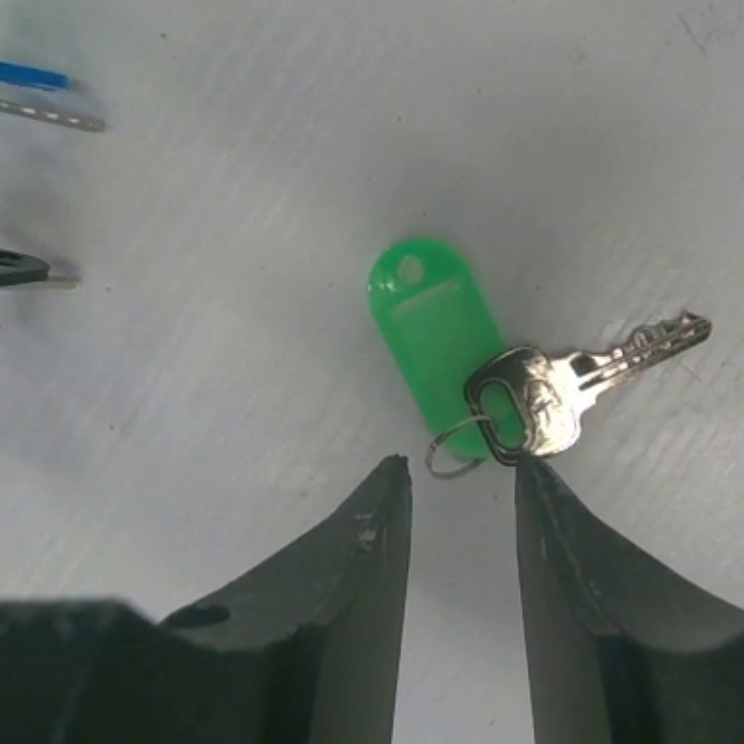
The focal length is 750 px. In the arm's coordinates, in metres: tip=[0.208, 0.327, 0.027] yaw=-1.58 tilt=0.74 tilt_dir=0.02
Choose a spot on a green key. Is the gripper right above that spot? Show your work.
Green key: pixel (425, 301)
Going straight down, the gripper lands at: (463, 461)
Offset right in the picture ≈ -0.007 m
Offset up in the picture ≈ 0.033 m
Picture right, in the arm's axes = (cos(yaw), sin(yaw)) = (cos(-1.58), sin(-1.58)) = (-0.009, -1.000)
Picture up, in the arm's axes = (-sin(yaw), cos(yaw)) = (1.000, -0.009)
Move = offset right × picture right + offset up × picture up = -0.007 × (-0.009, -1.000) + 0.033 × (1.000, -0.009) = (0.033, 0.007) m
New position = tip + move = (0.208, 0.327) + (0.033, 0.007) = (0.241, 0.334) m
Distance to move = √(0.033² + 0.007²) = 0.034 m
Lined up (within 0.02 m)? 0.034 ≥ 0.02, so no
